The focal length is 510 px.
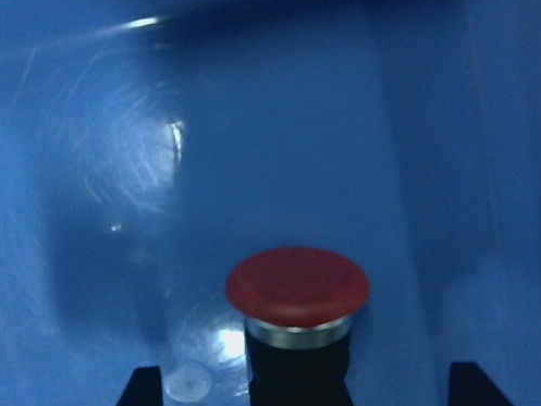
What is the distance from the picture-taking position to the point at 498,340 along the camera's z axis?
194 mm

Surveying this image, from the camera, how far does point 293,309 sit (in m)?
0.138

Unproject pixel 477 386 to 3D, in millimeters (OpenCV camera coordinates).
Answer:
(50, 44, 123)

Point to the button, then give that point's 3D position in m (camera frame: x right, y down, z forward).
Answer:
(298, 285), at (0.008, 0.024, 0.146)

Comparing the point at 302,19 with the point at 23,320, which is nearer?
the point at 302,19

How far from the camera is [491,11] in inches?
5.90

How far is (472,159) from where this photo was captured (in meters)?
0.167

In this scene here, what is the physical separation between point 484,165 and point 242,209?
81 millimetres

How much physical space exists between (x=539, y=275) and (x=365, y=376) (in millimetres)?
74

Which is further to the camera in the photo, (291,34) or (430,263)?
(430,263)

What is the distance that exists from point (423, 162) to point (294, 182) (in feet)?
0.140

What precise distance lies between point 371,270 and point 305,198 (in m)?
0.036

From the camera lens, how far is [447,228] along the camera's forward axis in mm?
175

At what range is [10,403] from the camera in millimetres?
187

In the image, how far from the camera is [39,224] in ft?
0.533

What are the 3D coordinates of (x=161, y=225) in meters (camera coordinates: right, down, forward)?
(-0.036, 0.007, 0.166)

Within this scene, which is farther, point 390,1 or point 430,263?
point 430,263

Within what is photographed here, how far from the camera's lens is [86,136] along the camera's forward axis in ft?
0.504
